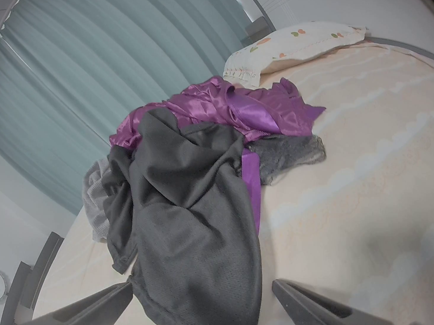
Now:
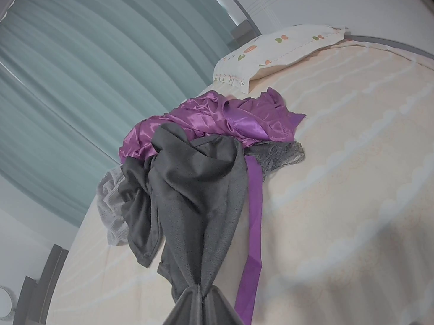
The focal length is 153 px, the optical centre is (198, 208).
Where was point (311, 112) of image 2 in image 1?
[332, 106]
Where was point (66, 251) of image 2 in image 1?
[62, 239]
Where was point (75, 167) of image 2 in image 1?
[77, 156]
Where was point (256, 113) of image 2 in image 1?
[266, 102]
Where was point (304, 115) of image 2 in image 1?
[324, 108]
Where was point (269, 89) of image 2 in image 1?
[282, 79]
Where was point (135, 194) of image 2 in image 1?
[120, 188]
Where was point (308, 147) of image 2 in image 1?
[330, 144]
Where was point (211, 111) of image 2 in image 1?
[212, 97]
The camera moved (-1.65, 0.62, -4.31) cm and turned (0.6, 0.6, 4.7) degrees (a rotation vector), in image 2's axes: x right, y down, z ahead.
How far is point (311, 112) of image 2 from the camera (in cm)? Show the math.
Match in image 1: (332, 106)
Lens distortion: too large to triangulate
Estimated depth ≈ 17.7 cm
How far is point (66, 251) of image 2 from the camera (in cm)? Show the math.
Match in image 1: (62, 239)
Lens distortion: too large to triangulate
Estimated depth ≈ 192.1 cm
